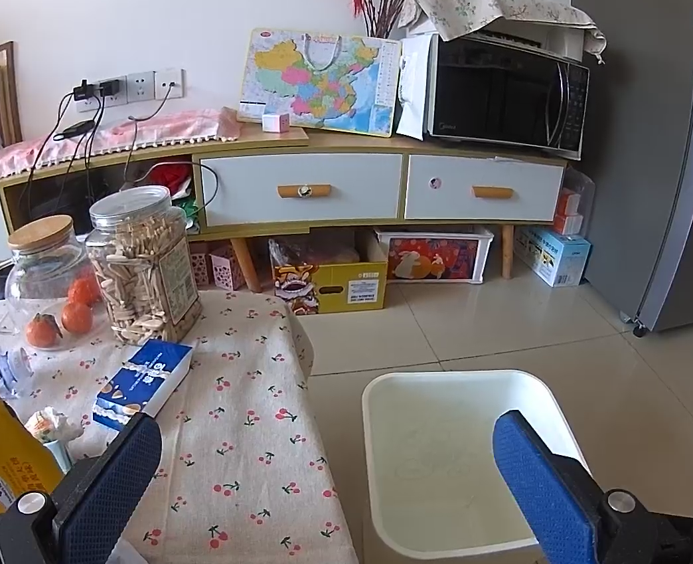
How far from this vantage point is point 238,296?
49.0 cm

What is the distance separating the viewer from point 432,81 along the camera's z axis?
2.729ft

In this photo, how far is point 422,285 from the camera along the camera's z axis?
3.829 feet

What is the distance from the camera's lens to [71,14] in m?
0.81

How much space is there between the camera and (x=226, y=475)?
10.79 inches

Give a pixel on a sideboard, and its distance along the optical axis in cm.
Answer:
(303, 196), 95.5 cm

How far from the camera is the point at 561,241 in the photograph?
45.35 inches

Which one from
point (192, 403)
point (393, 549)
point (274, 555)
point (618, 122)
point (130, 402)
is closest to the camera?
point (274, 555)

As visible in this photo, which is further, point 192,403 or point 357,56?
point 357,56

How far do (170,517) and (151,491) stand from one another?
29 millimetres

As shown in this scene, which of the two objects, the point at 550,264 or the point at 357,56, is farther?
the point at 550,264

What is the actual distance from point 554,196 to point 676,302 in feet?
1.59

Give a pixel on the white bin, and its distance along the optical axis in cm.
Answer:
(462, 468), 52.5 cm

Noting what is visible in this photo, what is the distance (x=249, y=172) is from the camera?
90.1cm

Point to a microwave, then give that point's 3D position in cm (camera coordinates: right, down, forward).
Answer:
(509, 96), at (39.8, -45.3, 87.0)

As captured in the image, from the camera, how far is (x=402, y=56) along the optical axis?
3.214ft

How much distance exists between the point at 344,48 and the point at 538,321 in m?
0.91

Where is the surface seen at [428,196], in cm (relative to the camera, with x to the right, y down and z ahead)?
(20.8, -21.6, 101.4)

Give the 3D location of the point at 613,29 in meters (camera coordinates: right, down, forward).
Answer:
(0.811, -0.773, 0.864)

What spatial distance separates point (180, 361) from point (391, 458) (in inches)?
12.24
